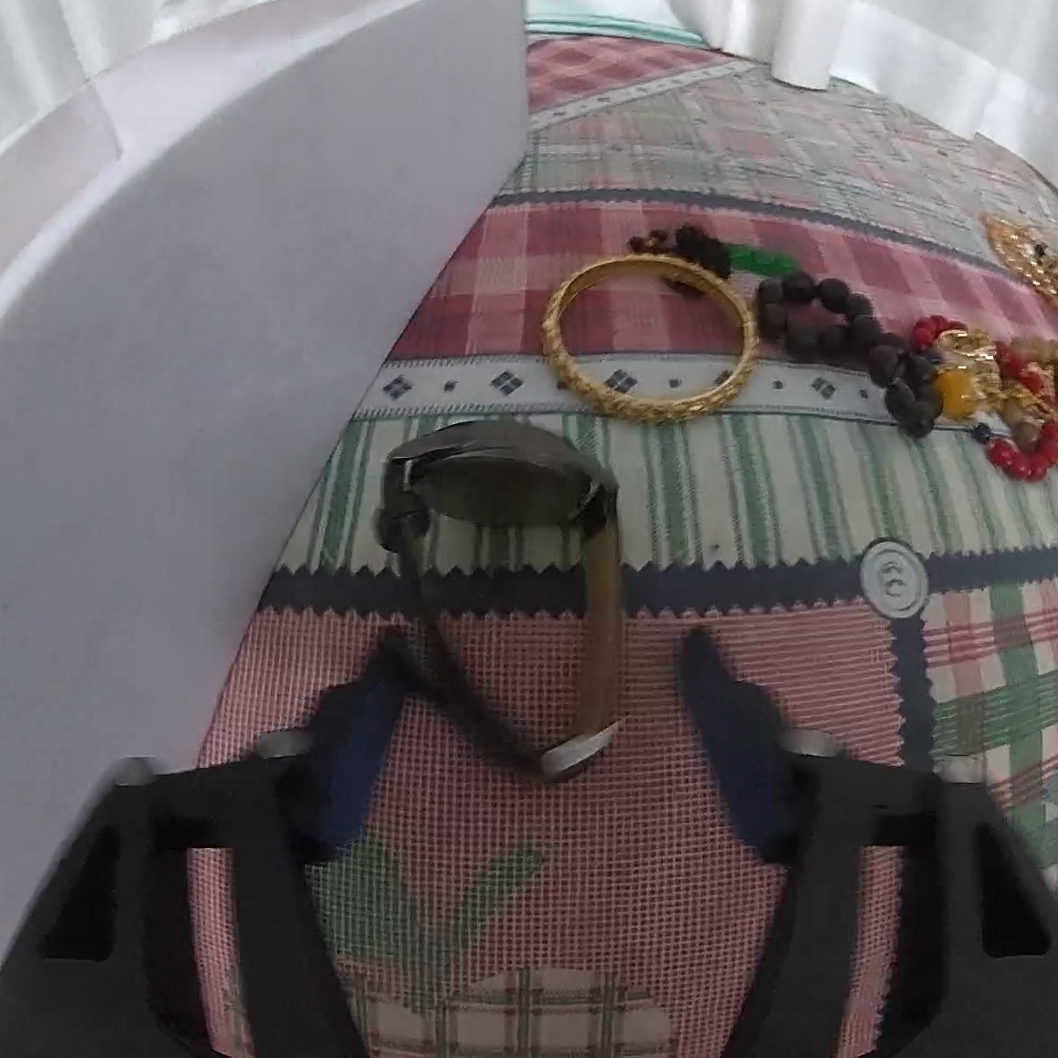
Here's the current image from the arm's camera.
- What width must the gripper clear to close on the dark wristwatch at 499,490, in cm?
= 4.7
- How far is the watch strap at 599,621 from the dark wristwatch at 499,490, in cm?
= 3.6
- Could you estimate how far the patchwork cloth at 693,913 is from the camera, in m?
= 0.089
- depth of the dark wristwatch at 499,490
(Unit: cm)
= 11.5
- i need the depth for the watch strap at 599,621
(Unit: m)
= 0.117
